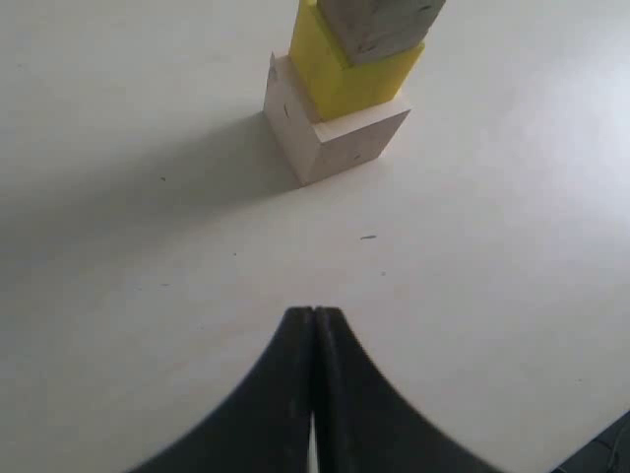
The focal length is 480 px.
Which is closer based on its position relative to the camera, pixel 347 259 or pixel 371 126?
pixel 371 126

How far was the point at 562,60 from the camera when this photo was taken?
513mm

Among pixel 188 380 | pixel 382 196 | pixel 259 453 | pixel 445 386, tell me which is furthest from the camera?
pixel 382 196

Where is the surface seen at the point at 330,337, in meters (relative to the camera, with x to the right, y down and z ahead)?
(0.003, 0.025, 0.098)

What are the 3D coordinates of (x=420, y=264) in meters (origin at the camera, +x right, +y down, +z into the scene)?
(0.089, 0.041, 0.402)

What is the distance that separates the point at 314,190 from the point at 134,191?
5.67 inches

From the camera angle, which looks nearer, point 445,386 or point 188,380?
point 188,380

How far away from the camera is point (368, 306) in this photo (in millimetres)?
381

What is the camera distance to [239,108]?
42.5 centimetres

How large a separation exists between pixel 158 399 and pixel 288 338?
275 millimetres

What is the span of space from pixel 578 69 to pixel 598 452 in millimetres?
366

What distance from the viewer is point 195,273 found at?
1.205ft

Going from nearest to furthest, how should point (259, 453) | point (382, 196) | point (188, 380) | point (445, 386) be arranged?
point (259, 453) < point (188, 380) < point (445, 386) < point (382, 196)

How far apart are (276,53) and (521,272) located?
0.888ft

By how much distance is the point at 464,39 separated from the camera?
0.499 m

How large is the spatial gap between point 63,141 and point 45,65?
0.242 ft

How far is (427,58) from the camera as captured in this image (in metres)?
0.483

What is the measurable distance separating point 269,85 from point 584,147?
1.031ft

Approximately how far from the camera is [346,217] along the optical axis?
1.331 feet

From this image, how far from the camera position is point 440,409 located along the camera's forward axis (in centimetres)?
36.4

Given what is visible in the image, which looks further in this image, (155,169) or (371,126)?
(155,169)

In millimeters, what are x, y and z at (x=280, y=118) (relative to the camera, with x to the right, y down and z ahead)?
(-27, -78, 396)

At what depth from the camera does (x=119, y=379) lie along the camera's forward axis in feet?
1.093
